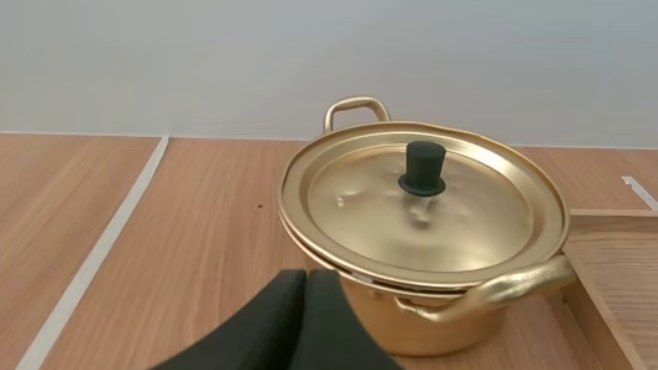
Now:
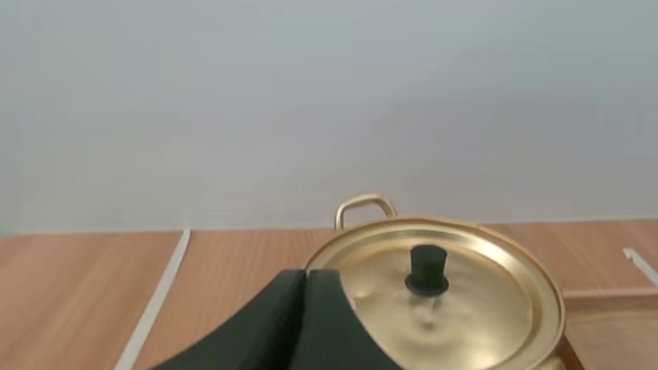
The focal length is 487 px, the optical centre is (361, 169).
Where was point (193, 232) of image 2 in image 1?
[172, 139]
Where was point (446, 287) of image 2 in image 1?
[443, 188]
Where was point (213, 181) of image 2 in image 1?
[194, 83]
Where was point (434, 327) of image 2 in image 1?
[428, 225]
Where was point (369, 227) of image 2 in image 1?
[360, 129]
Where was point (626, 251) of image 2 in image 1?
[624, 177]
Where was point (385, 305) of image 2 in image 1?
[376, 203]
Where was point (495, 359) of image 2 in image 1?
[493, 259]
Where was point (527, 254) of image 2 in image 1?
[530, 163]
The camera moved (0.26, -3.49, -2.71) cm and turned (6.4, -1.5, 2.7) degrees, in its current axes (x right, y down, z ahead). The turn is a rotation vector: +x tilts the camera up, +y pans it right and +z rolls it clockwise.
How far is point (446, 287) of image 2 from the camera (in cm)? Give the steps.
In image 1: (443, 188)
Lens distortion: small
With the camera's turn undone = (443, 188) rotated by (-6.4, 1.5, -2.7) degrees = (459, 239)
Parallax in y = 239 - 287 = -48 px
Pixels from centre = 239 - 169 = 70 px
Depth = (focal length · move down - pixels from centre · move ahead) / parallax = (487 · (-3.49) - 70 · (-2.71)) / (-48) = (-1699.63 - (-189.7)) / (-48) = -1509.93 / (-48) = 31.5 cm
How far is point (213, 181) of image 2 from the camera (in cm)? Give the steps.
In image 1: (194, 83)
Lens distortion: small
With the camera's turn undone = (194, 83) rotated by (-6.4, 1.5, -2.7) degrees = (208, 146)
Parallax in y = 146 - 181 = -35 px
Pixels from centre = 146 - 169 = -23 px
Depth = (focal length · move down - pixels from centre · move ahead) / parallax = (487 · (-3.49) - (-23) · (-2.71)) / (-35) = (-1699.63 - 62.33) / (-35) = -1761.96 / (-35) = 50.3 cm
